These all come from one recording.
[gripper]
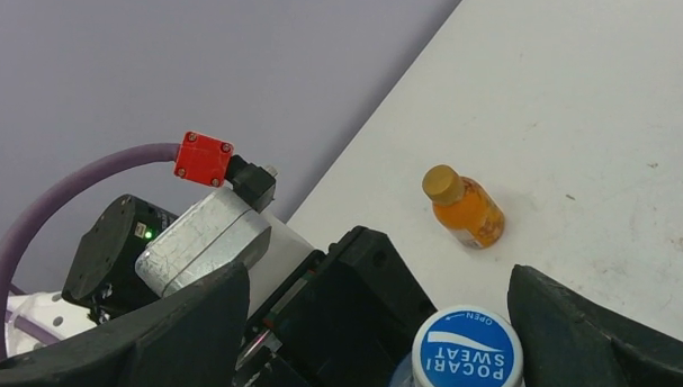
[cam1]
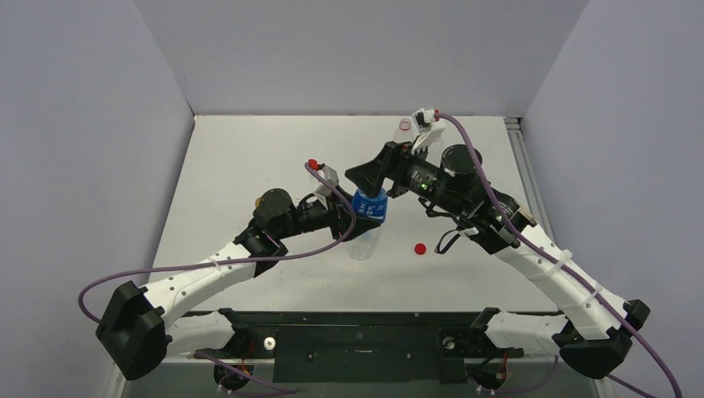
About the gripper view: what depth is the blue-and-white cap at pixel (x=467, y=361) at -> The blue-and-white cap at pixel (x=467, y=361) sits about 12 cm away.
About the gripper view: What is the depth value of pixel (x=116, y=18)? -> Estimated at 62 cm.
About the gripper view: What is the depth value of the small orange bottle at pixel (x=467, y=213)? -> Depth: 54 cm.
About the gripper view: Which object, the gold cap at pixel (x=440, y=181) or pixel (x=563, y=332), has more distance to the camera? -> The gold cap at pixel (x=440, y=181) is further away.
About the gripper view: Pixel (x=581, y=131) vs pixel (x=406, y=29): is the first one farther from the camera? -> no
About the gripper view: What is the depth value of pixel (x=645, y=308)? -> 44 cm.
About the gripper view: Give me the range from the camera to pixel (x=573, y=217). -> Depth: 53 cm.
